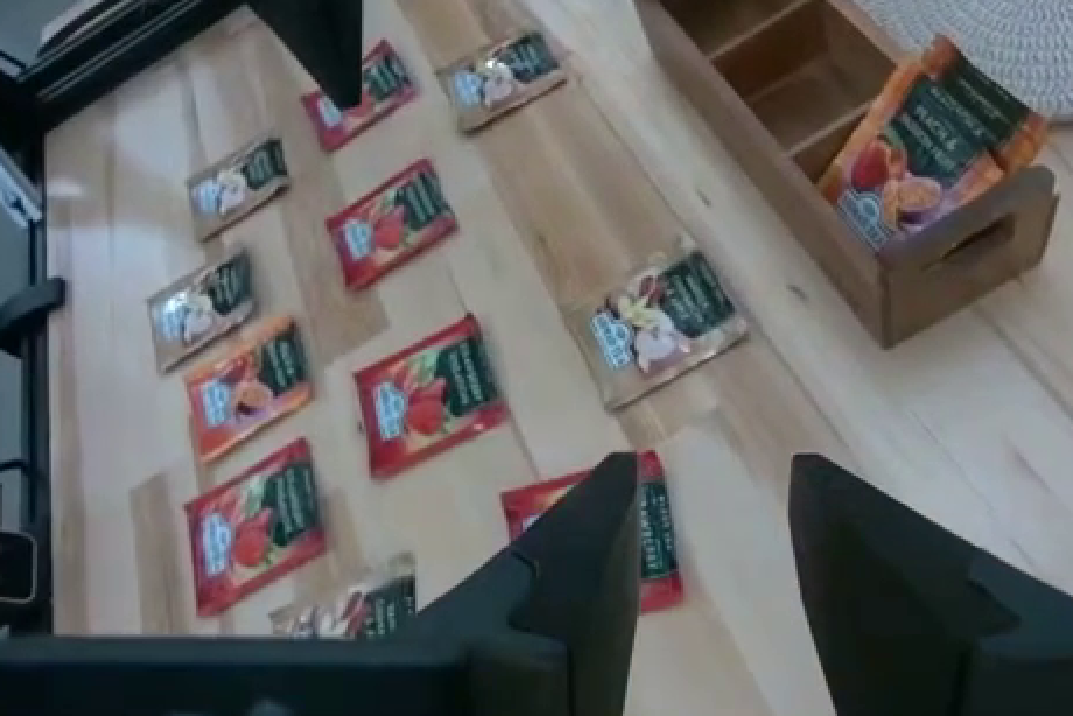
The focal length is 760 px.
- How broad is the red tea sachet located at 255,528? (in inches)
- Something like 2.9 in.
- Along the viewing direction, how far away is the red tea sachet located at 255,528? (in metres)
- Roughly 0.384 m from the viewpoint.
